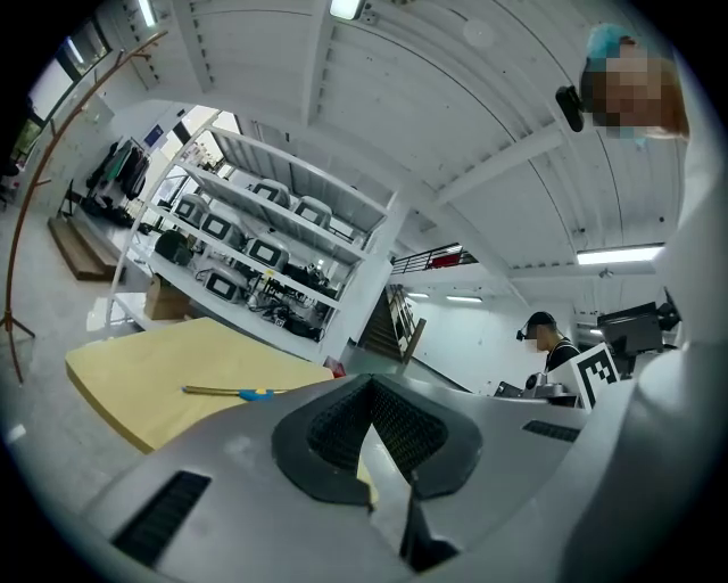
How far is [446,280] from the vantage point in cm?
425.7

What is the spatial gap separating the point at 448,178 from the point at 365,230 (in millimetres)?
1221

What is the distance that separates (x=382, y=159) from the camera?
5.905 ft

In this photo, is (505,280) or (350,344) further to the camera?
(350,344)

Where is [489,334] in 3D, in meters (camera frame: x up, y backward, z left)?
(-1.046, -3.618, -3.004)

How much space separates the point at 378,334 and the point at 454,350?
220.7 centimetres

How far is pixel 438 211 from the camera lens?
6.767 ft

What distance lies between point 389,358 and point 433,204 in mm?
3658

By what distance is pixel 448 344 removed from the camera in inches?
179.96

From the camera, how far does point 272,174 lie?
1.397 metres

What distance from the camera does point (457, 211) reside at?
7.079 ft

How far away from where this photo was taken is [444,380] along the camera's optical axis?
395.0 cm

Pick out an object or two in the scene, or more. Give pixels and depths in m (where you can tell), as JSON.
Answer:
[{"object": "table", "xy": [137, 366]}, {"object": "squeegee", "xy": [239, 392], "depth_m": 0.307}]

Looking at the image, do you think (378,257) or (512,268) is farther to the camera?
(512,268)

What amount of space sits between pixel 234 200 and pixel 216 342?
1508 mm

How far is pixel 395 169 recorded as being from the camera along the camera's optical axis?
185.1cm

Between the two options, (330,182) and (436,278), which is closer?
(330,182)

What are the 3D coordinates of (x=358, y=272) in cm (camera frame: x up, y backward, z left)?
(16.9, -154.4, 6.8)
